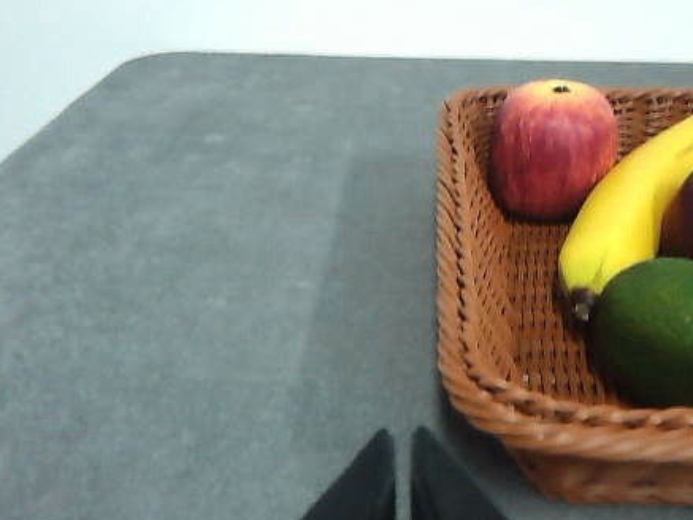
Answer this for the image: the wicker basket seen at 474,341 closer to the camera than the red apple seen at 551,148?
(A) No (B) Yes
B

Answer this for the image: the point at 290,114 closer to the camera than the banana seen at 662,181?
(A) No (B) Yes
A

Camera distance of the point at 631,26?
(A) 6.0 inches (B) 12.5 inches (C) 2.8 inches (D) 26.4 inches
D

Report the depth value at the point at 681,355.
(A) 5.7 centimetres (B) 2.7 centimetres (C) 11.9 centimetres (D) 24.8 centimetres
D

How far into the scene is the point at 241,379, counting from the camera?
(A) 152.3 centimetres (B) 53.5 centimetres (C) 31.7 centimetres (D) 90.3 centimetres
C

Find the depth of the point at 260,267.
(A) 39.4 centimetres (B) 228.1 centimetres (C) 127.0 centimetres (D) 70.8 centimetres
A

